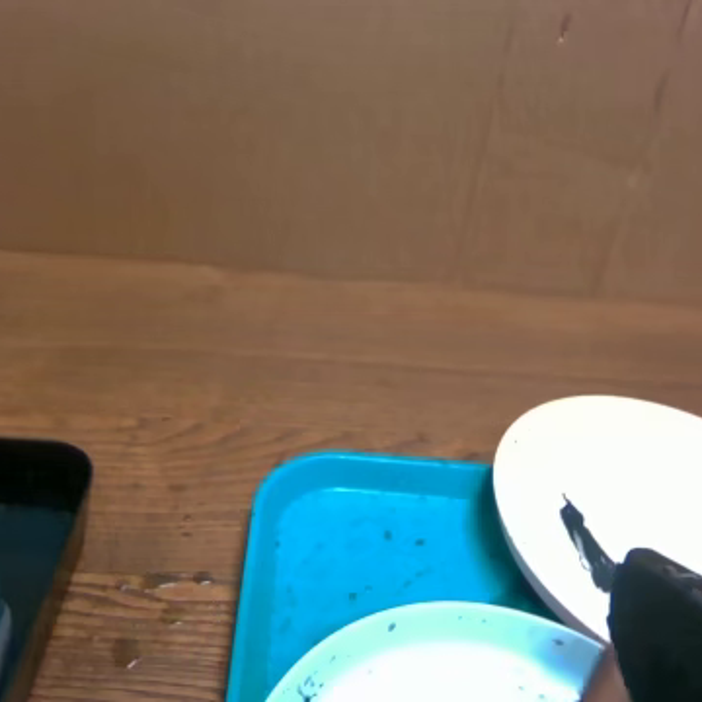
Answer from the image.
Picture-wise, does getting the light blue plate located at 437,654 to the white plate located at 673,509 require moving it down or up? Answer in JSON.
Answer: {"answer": "up"}
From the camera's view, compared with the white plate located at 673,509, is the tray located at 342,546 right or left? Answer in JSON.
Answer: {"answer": "left"}
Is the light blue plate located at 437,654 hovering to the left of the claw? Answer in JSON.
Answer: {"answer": false}
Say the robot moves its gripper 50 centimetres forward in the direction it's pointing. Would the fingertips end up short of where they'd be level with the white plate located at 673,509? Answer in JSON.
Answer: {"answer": false}
